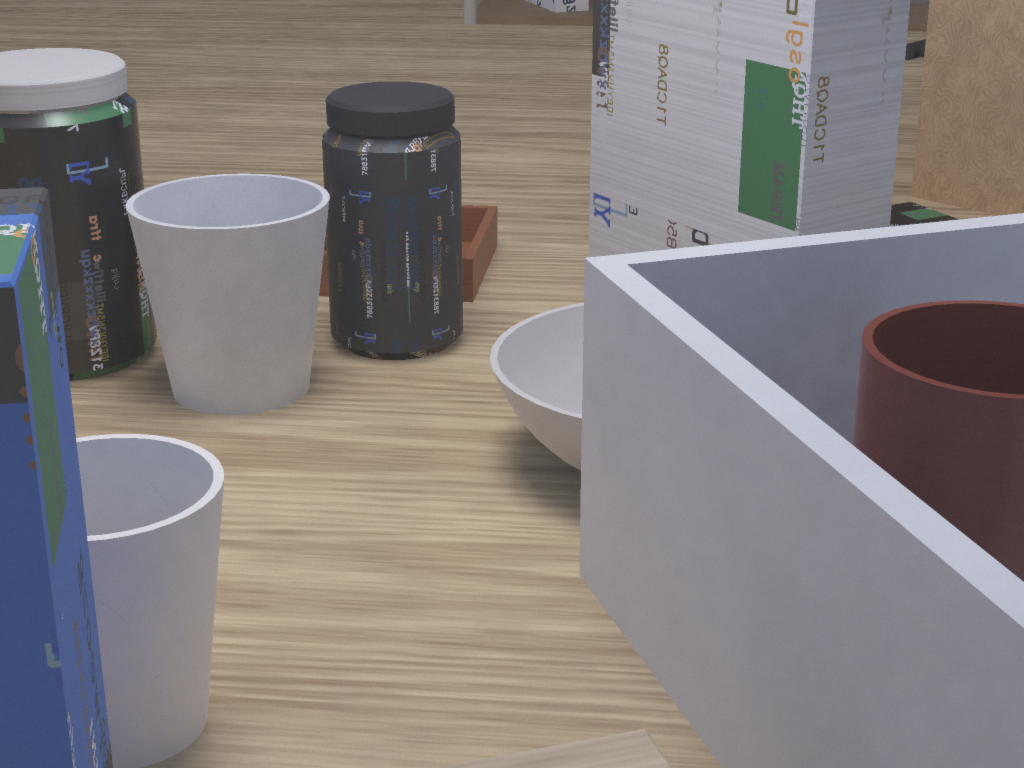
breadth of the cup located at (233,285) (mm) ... 74
